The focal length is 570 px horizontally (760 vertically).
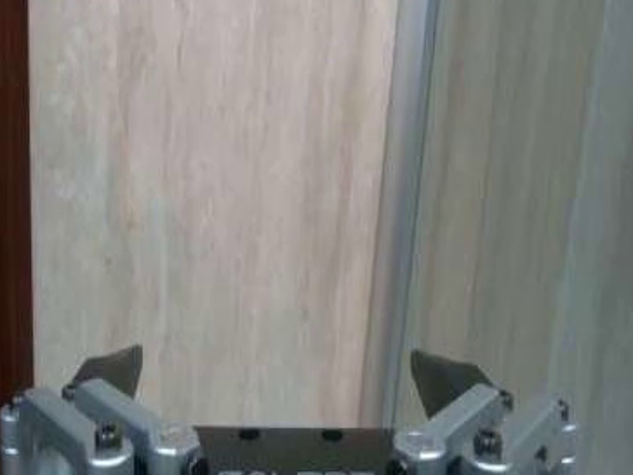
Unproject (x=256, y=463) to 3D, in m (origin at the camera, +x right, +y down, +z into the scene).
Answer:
(-0.014, 0.038, 0.130)

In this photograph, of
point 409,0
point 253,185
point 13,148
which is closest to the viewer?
point 13,148

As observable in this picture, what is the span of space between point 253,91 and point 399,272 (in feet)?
1.036

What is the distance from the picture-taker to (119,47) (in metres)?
0.453

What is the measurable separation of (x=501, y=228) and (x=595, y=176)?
0.112 meters

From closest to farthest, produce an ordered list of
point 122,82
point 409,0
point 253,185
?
point 122,82 → point 253,185 → point 409,0

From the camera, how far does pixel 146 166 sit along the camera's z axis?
19.58 inches

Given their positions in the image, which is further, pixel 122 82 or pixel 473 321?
pixel 473 321

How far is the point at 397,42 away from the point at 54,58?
460 mm

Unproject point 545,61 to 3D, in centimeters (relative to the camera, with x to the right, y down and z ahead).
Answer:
(25.9, -15.2, 67.0)

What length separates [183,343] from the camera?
57.5cm

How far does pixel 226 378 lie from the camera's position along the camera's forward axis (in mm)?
635

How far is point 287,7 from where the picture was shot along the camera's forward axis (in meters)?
0.590

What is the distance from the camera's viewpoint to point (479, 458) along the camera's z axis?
0.128 m

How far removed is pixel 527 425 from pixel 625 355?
0.588 meters

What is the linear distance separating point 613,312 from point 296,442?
2.008ft

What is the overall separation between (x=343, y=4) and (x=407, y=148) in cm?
17.9

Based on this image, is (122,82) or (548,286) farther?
(548,286)

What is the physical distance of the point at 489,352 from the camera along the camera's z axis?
2.455ft

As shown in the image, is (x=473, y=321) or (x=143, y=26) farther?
(x=473, y=321)

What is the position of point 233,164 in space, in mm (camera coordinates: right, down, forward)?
(-86, -56, 575)

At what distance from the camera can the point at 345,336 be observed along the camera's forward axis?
0.792 m

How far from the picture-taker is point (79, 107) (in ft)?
1.433
